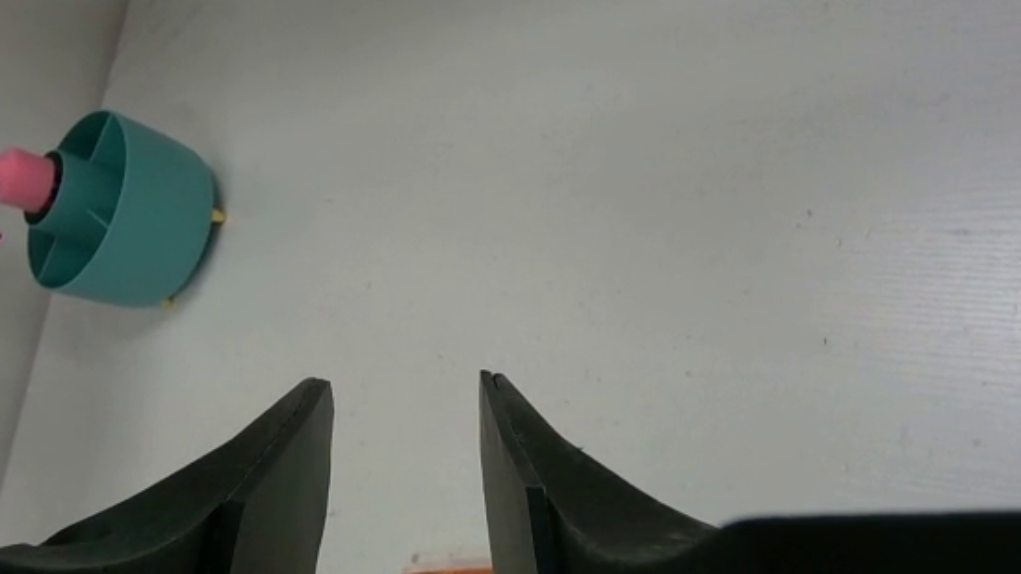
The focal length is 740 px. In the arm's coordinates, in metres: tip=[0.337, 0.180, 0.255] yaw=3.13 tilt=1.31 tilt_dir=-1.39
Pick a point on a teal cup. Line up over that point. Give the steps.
Teal cup: at (140, 227)
Going straight down, the gripper lands at: (739, 490)
Gap right in the image ~ -0.363 m
Gap up in the image ~ 0.207 m
Image right, in the arm's axes = (cos(yaw), sin(yaw)) = (cos(3.13), sin(3.13)) = (-1.000, 0.012)
Image up, in the arm's axes = (-sin(yaw), cos(yaw)) = (-0.012, -1.000)
Move = gap right * image right + gap up * image up = -0.363 * (-1.000, 0.012) + 0.207 * (-0.012, -1.000) = (0.361, -0.211) m
Goal = tip + move = (0.337, 0.180) + (0.361, -0.211) = (0.698, -0.031) m
Length of the move = sqrt(0.361**2 + (-0.211)**2) = 0.418 m
Lined up to begin with (within 0.02 m)? 0.418 >= 0.02, so no
